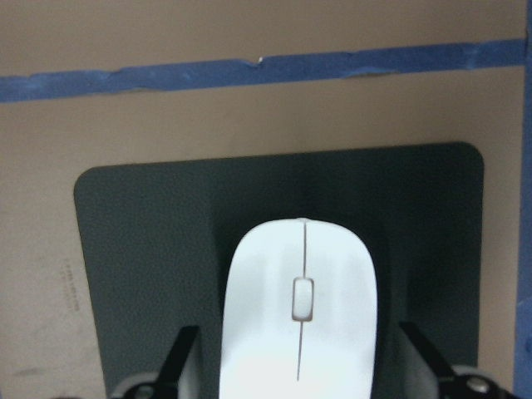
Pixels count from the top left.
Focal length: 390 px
end effector line-up move for the mouse at x=300, y=326: 1 millimeter to the right; 11 millimeters up
